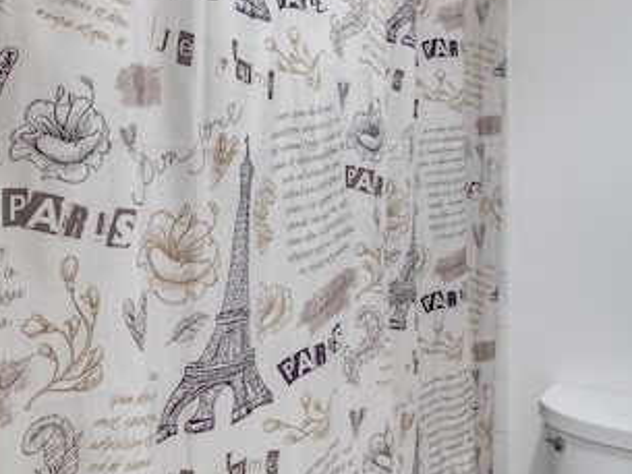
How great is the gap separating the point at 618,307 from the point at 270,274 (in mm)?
1050

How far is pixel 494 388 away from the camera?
5.68 feet

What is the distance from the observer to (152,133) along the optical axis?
85cm

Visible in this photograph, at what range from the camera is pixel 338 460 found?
1.24 meters

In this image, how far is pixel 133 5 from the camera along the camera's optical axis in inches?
31.4

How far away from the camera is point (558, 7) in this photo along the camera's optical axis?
150cm

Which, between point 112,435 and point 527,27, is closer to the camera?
point 112,435

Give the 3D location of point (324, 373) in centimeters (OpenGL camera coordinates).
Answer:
(3, -28, -118)

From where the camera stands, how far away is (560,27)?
150cm

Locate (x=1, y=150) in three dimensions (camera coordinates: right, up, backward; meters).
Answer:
(-0.39, 0.11, -0.72)

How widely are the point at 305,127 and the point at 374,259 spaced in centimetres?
35

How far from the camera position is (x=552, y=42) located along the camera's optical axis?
1.52m

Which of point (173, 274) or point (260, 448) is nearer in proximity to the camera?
point (173, 274)

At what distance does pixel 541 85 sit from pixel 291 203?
3.19 ft

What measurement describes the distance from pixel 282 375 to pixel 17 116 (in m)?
0.65

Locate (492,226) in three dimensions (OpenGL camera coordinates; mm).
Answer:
(563, 36, -1663)

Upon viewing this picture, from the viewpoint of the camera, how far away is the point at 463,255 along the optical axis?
158cm

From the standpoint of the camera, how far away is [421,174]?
150 centimetres

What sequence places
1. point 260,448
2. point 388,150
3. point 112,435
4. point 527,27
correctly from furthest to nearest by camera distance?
1. point 527,27
2. point 388,150
3. point 260,448
4. point 112,435

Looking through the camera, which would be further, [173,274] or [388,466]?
[388,466]

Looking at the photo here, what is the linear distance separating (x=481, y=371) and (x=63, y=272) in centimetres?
133

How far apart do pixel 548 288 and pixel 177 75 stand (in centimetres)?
127

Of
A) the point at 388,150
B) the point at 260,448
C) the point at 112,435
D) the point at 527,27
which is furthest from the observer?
the point at 527,27
